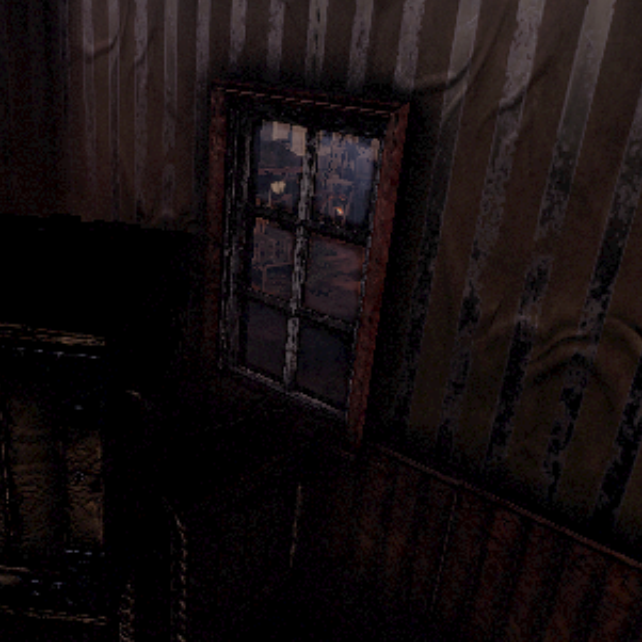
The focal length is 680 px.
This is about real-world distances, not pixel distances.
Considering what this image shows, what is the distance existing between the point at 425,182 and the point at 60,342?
1636 mm

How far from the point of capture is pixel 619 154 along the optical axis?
2.27 meters

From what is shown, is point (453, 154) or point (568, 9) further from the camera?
point (453, 154)

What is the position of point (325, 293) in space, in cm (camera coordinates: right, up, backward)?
(10, 93, -2326)

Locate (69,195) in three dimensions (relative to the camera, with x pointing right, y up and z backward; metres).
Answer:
(-1.55, 0.77, -4.15)

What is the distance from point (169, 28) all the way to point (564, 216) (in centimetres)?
211

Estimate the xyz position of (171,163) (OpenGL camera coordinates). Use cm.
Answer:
(-78, 82, -354)

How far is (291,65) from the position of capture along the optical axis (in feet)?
9.70

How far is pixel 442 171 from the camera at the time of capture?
2.65 metres

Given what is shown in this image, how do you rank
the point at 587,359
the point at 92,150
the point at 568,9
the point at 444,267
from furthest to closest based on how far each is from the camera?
the point at 92,150 → the point at 444,267 → the point at 587,359 → the point at 568,9

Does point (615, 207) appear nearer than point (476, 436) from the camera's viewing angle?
Yes

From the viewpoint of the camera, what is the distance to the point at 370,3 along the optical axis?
2673mm

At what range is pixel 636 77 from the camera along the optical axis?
219cm

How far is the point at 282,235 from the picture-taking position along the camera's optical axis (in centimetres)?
2598

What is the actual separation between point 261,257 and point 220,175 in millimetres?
22358

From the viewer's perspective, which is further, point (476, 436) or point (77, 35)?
point (77, 35)

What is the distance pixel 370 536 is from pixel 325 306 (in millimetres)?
18893

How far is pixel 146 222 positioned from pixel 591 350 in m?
2.43

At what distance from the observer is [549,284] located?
2506 mm

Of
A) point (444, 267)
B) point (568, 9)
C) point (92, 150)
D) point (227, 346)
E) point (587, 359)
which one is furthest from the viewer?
point (92, 150)

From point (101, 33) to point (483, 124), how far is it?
7.37 feet

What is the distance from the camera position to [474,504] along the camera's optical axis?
286cm

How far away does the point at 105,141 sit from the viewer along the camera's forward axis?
382cm
